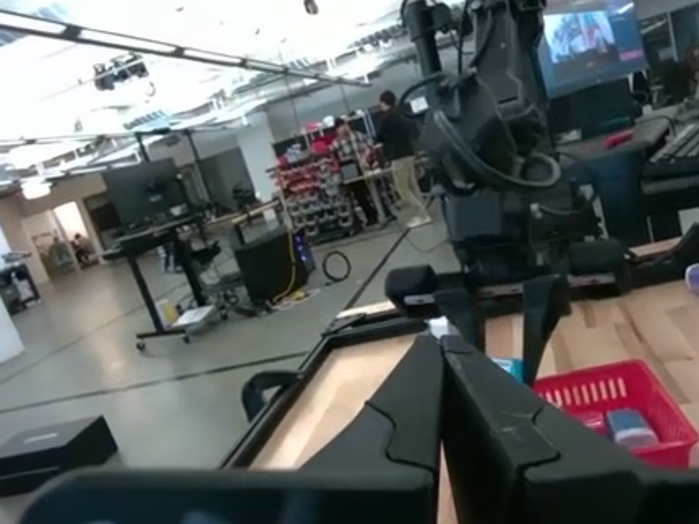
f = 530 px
The distance between the lens and point 145,378 is 12.0 ft.
In this photo, of point 151,171 and point 193,78, the more distant one is point 193,78.
The additional distance from the camera to point 51,33, beyond point 62,463, is 3.7 ft.
